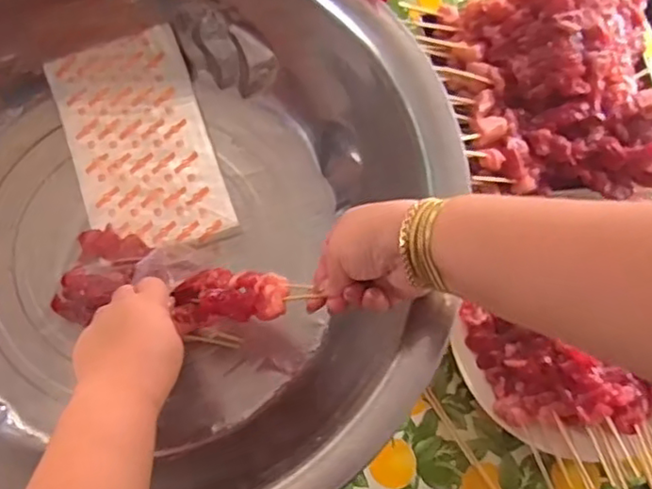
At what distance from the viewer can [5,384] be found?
60.2 cm

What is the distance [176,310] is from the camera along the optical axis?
22.65 inches

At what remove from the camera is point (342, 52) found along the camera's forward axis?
2.078 feet

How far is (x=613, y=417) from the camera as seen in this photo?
583 mm

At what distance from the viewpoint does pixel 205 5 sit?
0.692 metres

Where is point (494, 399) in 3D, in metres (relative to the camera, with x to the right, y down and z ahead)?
(0.157, 0.150, 0.625)

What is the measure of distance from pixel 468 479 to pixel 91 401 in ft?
1.225

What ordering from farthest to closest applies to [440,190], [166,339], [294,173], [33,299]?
1. [294,173]
2. [33,299]
3. [440,190]
4. [166,339]

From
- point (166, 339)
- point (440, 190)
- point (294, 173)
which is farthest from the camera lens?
point (294, 173)

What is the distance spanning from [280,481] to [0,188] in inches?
17.66

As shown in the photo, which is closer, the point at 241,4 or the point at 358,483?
the point at 358,483

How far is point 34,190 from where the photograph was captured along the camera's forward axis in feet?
2.214

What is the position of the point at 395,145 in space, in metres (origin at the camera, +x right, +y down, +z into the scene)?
(0.061, -0.091, 0.614)

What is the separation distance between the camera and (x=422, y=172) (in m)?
0.582

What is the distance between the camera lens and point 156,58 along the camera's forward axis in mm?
714

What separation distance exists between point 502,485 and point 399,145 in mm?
338

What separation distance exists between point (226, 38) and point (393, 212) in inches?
14.07

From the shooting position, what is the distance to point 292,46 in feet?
2.206

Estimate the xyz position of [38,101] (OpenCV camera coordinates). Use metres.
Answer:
(-0.326, -0.161, 0.694)

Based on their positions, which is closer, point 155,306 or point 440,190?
point 155,306

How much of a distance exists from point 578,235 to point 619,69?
412 millimetres

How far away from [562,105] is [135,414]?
1.655 feet

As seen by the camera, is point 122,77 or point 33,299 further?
point 122,77
